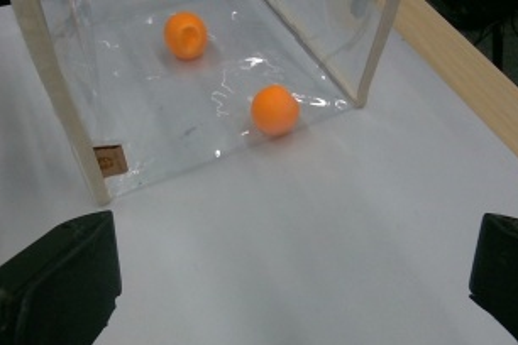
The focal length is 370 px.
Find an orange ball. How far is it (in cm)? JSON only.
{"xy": [275, 105], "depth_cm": 29.6}
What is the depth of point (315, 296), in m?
0.260
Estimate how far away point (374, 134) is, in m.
0.331
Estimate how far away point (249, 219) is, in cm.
28.4
